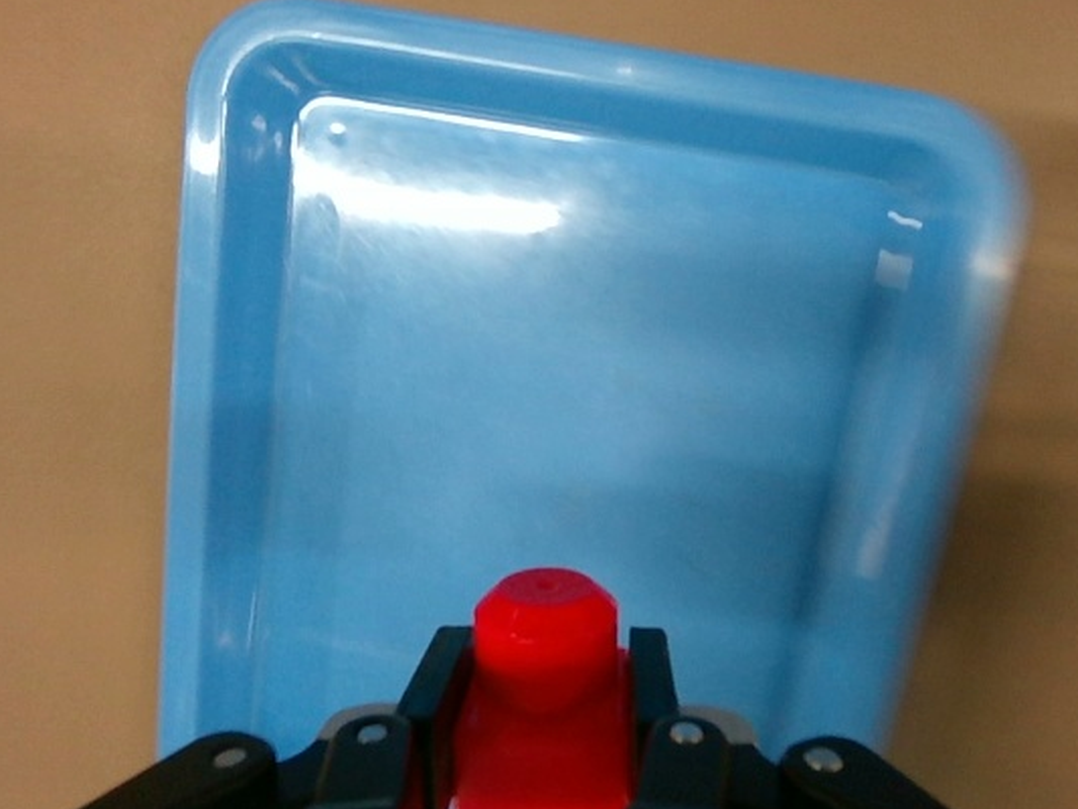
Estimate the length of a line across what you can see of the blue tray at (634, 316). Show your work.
Physical size ≈ 26.4 cm
Edges: (174, 371), (972, 410)
Size in pixels = sqrt((972 - 174)^2 + (410 - 371)^2) = 799 px
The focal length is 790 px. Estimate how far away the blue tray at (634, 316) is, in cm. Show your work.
Depth = focal length * physical size / size in pixels = 790 * 26.4 / 799 = 26.1 cm
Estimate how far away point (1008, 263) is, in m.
0.242
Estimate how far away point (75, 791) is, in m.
0.332
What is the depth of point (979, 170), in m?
0.235
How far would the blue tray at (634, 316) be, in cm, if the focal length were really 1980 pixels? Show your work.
Depth = focal length * physical size / size in pixels = 1980 * 26.4 / 799 = 65.4 cm
